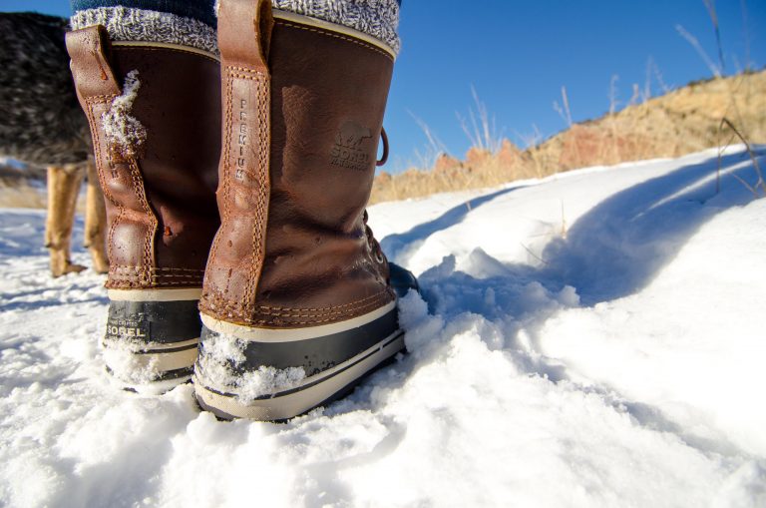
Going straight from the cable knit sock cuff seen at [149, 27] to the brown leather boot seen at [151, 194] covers 12.4 cm.
